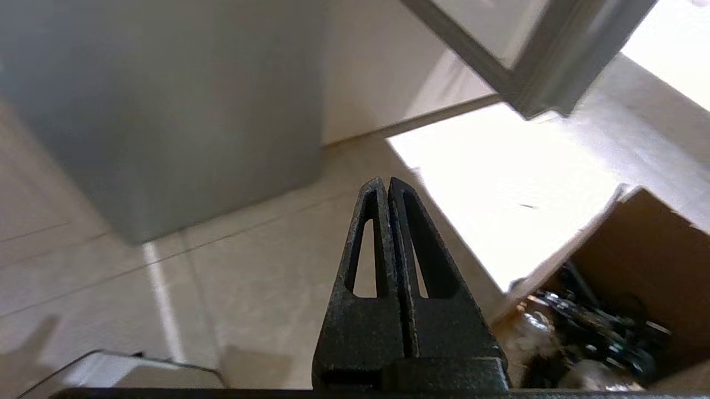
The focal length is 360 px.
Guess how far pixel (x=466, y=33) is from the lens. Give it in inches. I'd estimate 16.5 inches.
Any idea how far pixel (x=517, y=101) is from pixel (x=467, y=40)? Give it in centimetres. I'd say 9.3 centimetres.
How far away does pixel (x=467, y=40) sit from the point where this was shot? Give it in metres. Roughly 0.420 metres from the viewpoint.
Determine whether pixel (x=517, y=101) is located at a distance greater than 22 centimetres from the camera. yep
